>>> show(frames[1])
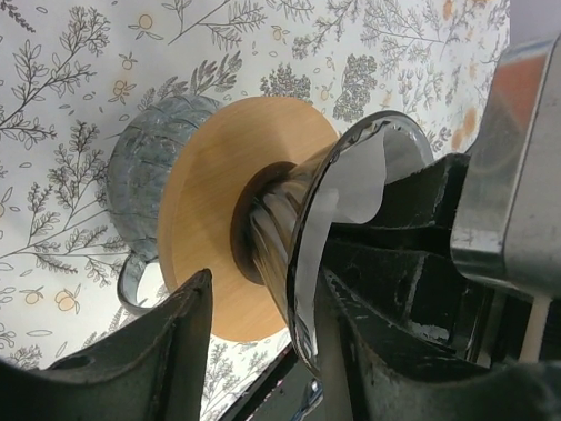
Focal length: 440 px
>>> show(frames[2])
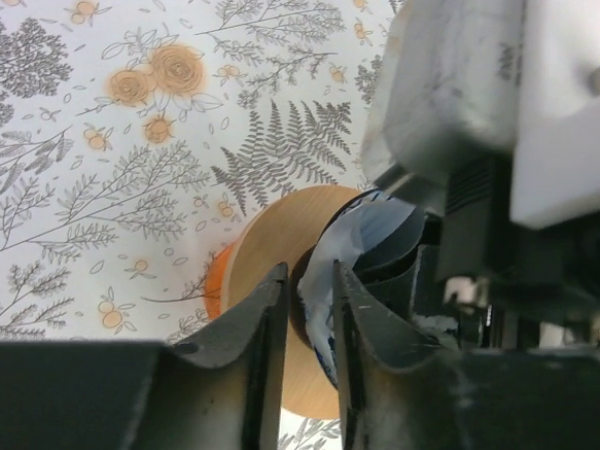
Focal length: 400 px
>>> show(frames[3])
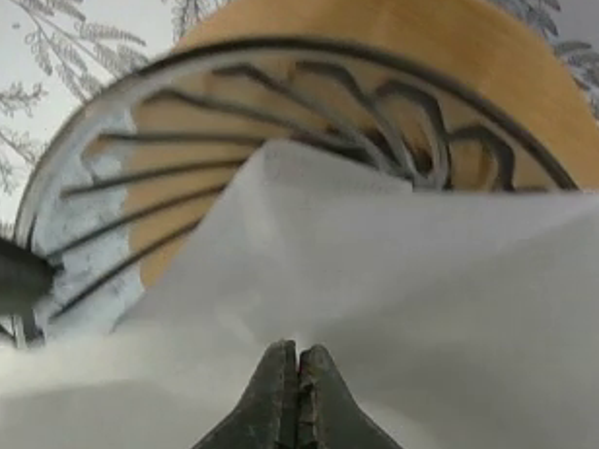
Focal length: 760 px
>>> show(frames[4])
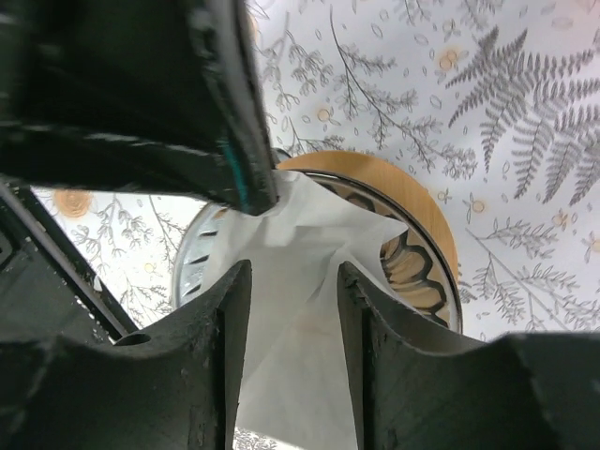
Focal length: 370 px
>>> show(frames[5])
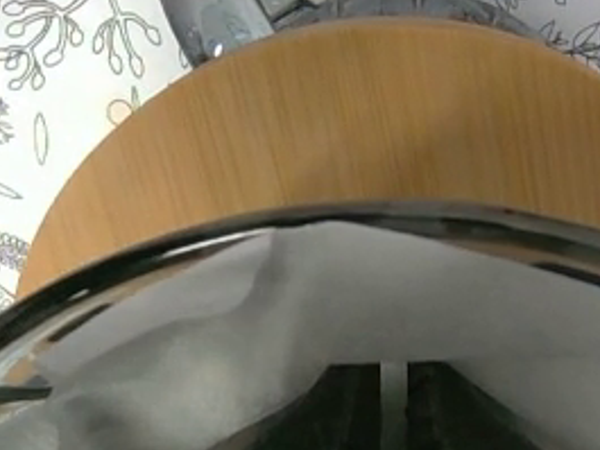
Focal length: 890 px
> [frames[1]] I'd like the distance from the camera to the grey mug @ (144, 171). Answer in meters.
The depth is 0.253 m.
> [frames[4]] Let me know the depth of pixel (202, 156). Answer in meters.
Approximately 0.099 m.
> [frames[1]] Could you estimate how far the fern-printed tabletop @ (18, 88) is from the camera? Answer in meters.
Roughly 0.215 m.
